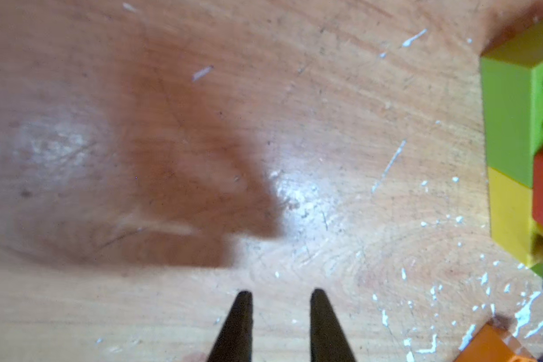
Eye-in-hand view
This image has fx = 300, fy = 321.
<question>Please indicate whether the yellow studded plastic brick located at column 518, row 233 is to the left or right of the robot's gripper in the image.
[a] left [b] right</question>
<answer>[b] right</answer>
<question>Will the fingertips go beyond the yellow studded plastic brick located at column 518, row 233 if the gripper is pushed forward 3.6 inches?
[a] No [b] Yes</question>
<answer>[b] Yes</answer>
